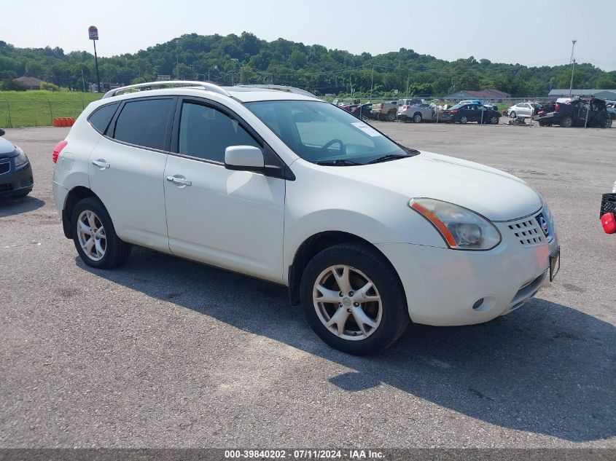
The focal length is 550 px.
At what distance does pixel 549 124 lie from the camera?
3566 centimetres

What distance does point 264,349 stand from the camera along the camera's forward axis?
384 cm

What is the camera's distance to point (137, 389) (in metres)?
3.30

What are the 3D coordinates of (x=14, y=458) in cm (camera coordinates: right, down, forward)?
(-143, 112, 268)

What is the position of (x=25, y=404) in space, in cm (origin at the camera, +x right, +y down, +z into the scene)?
(-162, 100, 315)

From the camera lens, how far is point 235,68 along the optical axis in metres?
49.5

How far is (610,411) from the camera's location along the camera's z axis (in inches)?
122

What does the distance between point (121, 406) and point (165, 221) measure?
1877 mm

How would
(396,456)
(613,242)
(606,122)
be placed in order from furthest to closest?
(606,122)
(613,242)
(396,456)

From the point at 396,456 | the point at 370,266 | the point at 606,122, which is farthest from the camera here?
the point at 606,122

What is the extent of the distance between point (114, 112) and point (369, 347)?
3.45 m

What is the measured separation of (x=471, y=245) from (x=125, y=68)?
79244 millimetres

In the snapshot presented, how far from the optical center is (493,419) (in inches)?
119

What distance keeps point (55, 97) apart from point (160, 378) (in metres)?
78.3

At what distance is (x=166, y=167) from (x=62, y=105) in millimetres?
60553

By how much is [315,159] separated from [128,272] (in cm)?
252

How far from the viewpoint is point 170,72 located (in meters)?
48.4

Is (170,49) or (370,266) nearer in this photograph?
(370,266)

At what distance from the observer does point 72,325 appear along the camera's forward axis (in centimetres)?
422

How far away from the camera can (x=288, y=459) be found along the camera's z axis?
8.84 ft

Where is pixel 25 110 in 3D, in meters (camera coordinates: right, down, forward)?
(-25.79, -10.97, 50.00)

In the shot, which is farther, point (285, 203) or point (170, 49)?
point (170, 49)
